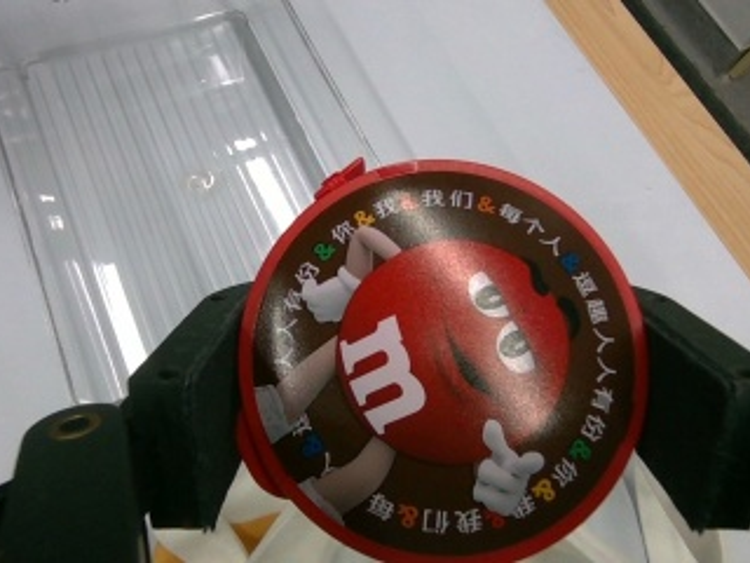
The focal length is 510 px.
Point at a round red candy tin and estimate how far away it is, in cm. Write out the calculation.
Pixel: (446, 369)
Edge pixels: (240, 361), (645, 361)
Apparent span = 645 - 240 = 405 px
Physical span ≈ 6.5 cm
Depth = focal length * physical span / apparent span = 510 * 6.5 / 405 = 8.2 cm
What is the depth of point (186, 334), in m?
0.077
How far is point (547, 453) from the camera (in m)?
0.079
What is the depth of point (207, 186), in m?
0.312
